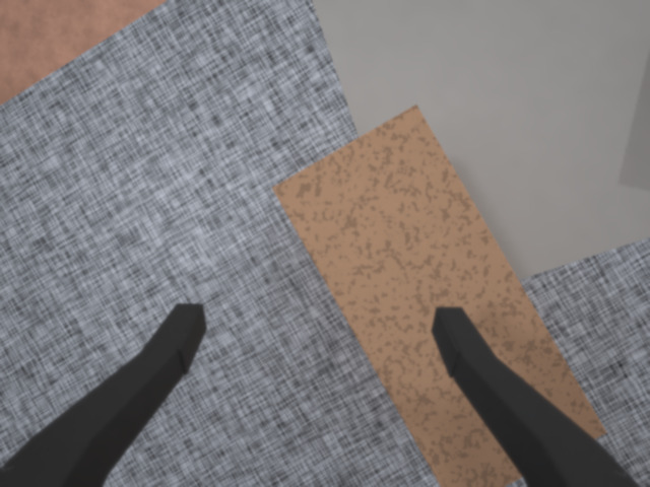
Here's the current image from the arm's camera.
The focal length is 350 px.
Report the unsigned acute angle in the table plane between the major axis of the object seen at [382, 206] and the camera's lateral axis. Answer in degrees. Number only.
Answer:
60
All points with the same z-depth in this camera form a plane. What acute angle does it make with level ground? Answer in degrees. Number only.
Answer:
2
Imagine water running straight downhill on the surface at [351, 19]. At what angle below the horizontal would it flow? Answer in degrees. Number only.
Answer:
0
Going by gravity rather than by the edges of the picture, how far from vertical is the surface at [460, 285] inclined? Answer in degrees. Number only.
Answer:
90
